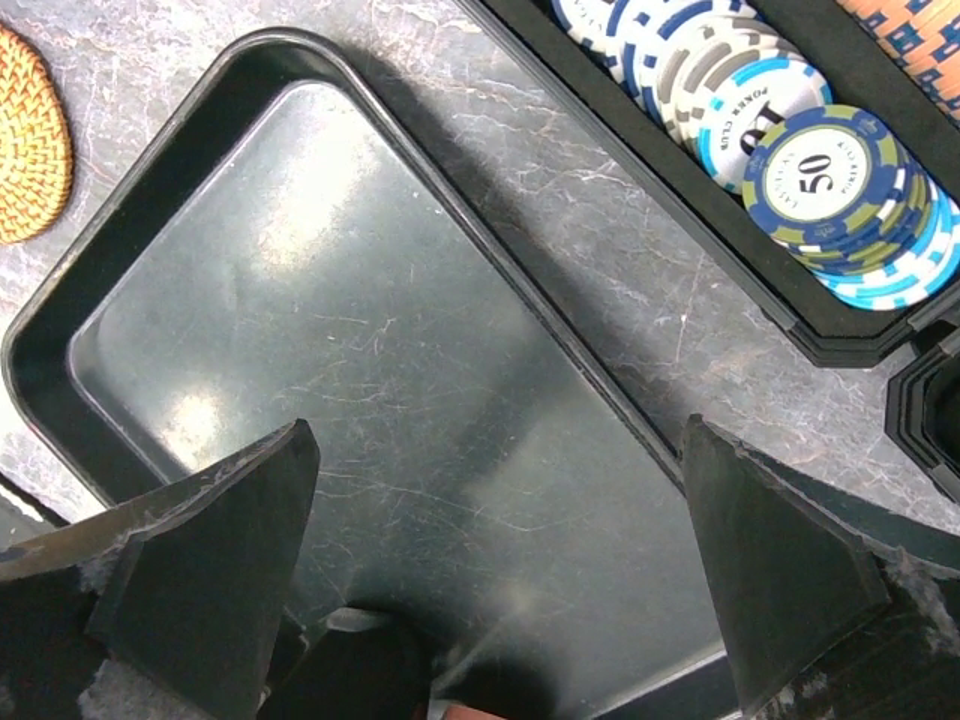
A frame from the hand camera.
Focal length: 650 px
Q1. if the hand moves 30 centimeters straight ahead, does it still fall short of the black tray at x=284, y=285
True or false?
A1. false

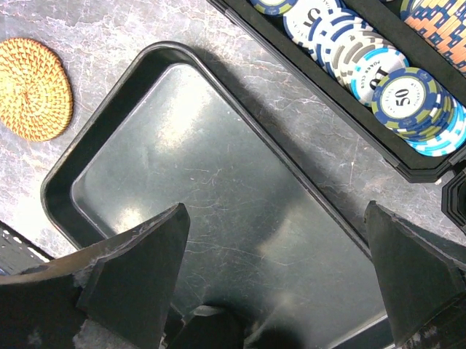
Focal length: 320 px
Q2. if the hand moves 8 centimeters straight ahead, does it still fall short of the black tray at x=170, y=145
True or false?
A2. true

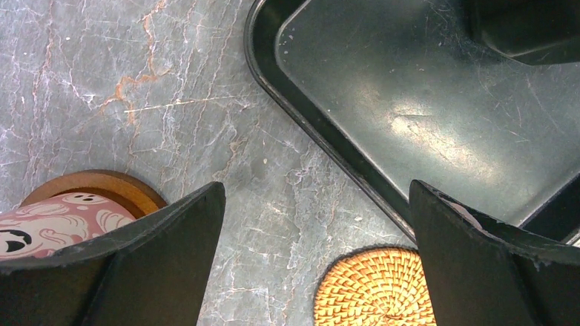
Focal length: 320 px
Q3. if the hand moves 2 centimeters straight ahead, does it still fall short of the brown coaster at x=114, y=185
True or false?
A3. true

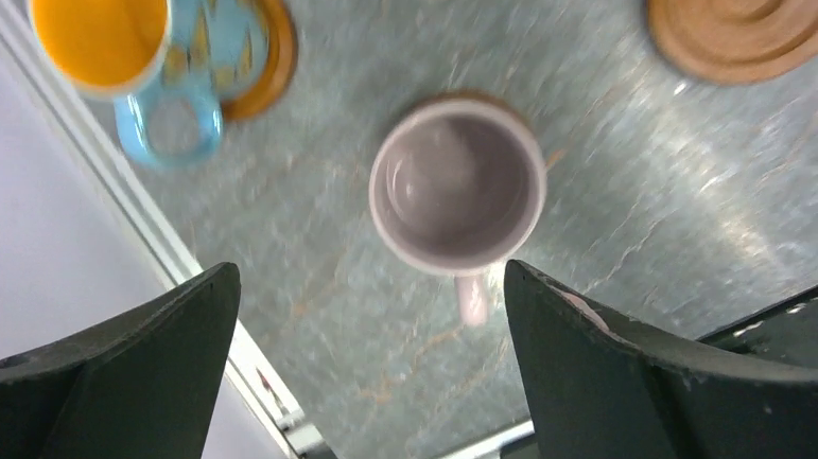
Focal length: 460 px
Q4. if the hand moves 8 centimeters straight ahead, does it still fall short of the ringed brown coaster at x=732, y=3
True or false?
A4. true

